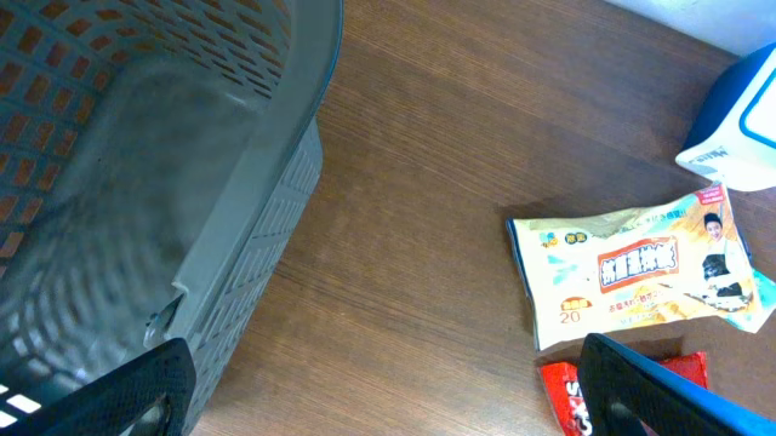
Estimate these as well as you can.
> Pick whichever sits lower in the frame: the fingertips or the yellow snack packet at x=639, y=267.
the fingertips
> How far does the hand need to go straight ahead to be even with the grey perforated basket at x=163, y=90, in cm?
34.9
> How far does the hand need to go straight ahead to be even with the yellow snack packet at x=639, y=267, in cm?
25.5
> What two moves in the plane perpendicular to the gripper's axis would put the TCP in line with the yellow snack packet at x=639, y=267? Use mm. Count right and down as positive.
246, 139
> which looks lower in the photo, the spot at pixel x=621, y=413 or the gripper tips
the spot at pixel x=621, y=413
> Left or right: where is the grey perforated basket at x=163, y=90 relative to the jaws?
left
